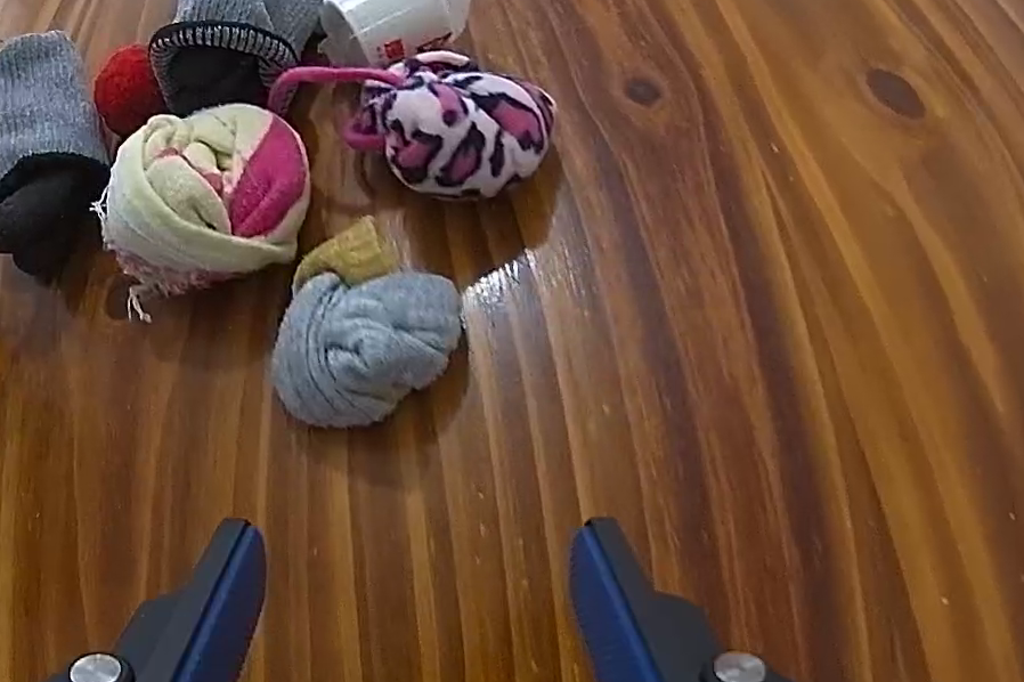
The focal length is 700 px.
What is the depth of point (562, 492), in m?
0.185
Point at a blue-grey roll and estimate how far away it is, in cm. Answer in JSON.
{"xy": [367, 348], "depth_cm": 17.7}
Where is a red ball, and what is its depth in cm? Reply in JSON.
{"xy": [128, 86], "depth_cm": 23.8}
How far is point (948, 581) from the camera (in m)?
0.152
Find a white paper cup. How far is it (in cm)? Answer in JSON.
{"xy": [396, 11], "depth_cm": 22.8}
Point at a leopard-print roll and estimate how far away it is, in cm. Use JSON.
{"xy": [464, 126], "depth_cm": 19.0}
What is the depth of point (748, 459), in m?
0.179
